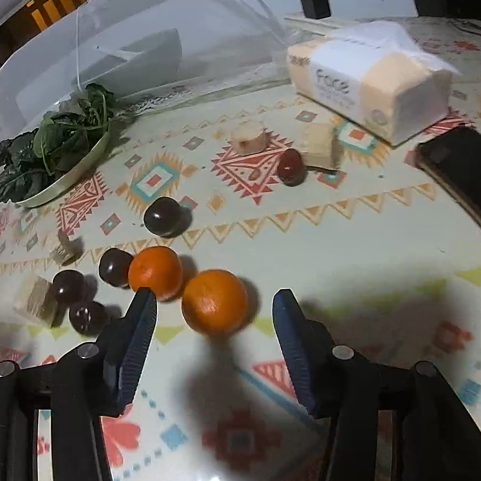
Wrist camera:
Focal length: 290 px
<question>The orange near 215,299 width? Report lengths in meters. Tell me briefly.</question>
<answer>roughly 0.033m</answer>
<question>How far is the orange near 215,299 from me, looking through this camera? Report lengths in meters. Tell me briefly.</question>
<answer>It's 0.137m away.</answer>
